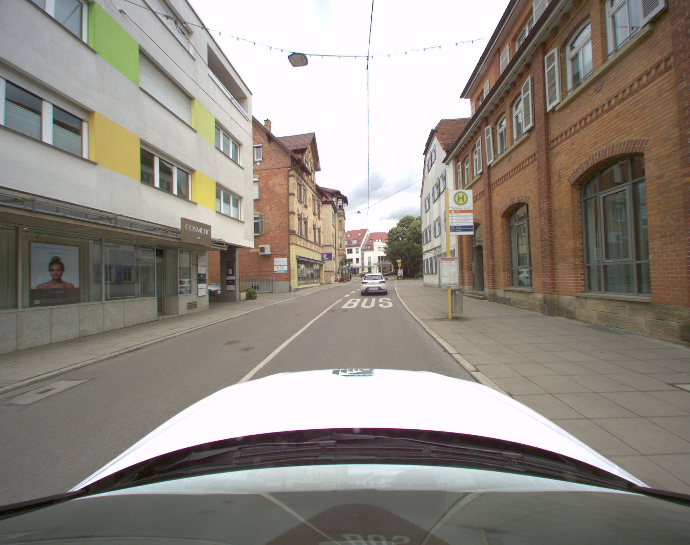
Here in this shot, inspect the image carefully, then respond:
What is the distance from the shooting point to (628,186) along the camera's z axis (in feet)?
18.3

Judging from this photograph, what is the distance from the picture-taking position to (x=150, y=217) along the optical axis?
336 inches

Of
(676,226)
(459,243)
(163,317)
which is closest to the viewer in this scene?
(676,226)

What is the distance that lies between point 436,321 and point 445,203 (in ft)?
11.5

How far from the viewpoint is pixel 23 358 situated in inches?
198

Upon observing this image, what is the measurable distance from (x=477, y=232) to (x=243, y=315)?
1288 centimetres

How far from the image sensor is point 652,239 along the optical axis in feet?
16.2

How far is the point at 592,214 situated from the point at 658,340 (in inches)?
137

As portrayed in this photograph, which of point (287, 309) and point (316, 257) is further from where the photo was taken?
point (316, 257)

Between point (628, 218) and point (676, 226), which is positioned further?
point (628, 218)

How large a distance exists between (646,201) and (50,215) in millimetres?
11823

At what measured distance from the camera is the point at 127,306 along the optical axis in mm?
7757

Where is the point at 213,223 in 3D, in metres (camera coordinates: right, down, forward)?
(-6.21, -2.15, 11.78)

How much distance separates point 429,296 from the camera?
13.8 meters

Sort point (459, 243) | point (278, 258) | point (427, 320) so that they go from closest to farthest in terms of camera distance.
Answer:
point (427, 320) → point (459, 243) → point (278, 258)

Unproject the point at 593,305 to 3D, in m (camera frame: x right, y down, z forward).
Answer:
(5.91, 0.83, 6.25)

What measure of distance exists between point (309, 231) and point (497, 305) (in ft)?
66.4

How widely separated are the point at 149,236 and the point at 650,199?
38.7ft

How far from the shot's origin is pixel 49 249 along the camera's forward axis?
622cm

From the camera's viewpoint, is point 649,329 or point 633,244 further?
point 633,244

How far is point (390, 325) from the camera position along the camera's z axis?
7.35 m

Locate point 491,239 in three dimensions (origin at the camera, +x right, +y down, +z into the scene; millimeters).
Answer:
(6040, -1335, 10991)

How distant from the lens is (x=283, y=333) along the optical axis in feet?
21.8
